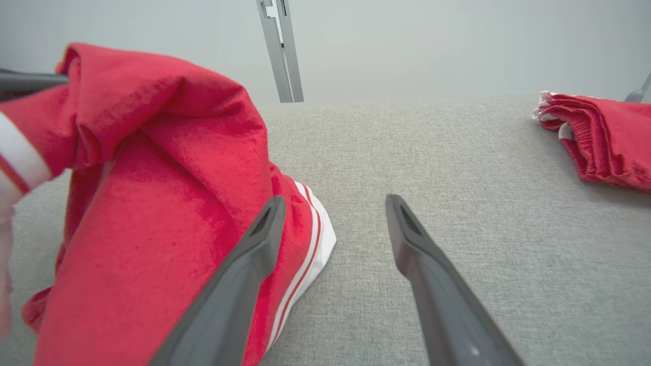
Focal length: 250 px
> I need to know which of the spot at pixel x=420, y=59 and the spot at pixel x=523, y=329 is farther from the camera.
The spot at pixel x=420, y=59.
> Quick one: depth of the spot at pixel x=353, y=261 in meters?
About 0.178 meters.
> what is distance between the spot at pixel x=135, y=181 and the spot at pixel x=466, y=341
[meters]
About 0.154 meters.
> The spot at pixel x=456, y=105 from the spot at pixel x=420, y=59, distance in meters?
About 0.382 meters.
> For this image, determine the depth of the spot at pixel x=198, y=95. [meters]
About 0.128 meters.
> What's the distance from my viewpoint to the spot at pixel x=456, y=105 in meters?
About 0.359 meters.
> The spot at pixel x=198, y=95 to the spot at pixel x=523, y=329, how far in meters?
About 0.218 meters.
> Depth to the spot at pixel x=466, y=341, please. [meters]
About 0.054 meters.
